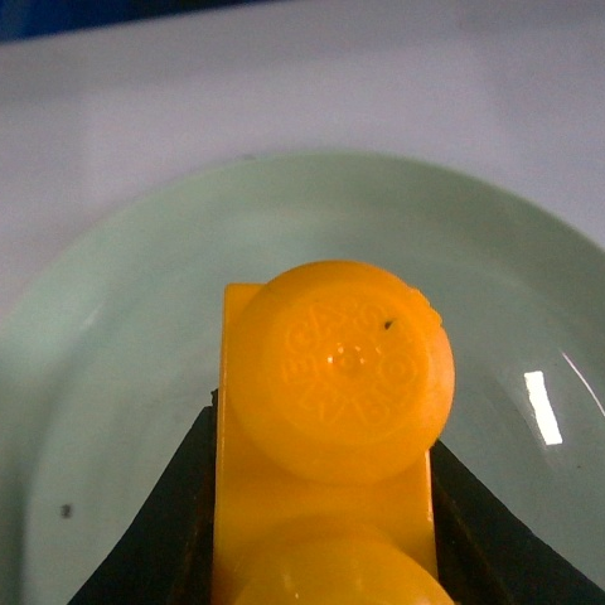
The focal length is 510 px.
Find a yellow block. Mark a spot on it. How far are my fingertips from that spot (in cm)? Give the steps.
Where the fingertips would meet: pixel (301, 428), depth: about 10.0 cm
Yellow block: pixel (338, 368), depth: about 6.5 cm
Ahead = object depth - fingertip depth = 6.5 - 10.0 = -3.5 cm
Right of the fingertips: about 0.2 cm
Down from the fingertips: about -1.5 cm
Straight-line distance = sqrt(ahead^2 + right^2 + down^2) = sqrt((-3.5)^2 + 0.2^2 + (-1.5)^2) = 3.8 cm
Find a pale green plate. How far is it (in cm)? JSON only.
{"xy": [81, 402], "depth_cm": 14.1}
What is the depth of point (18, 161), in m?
0.179
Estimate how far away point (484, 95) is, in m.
0.176
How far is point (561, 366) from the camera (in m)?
0.135
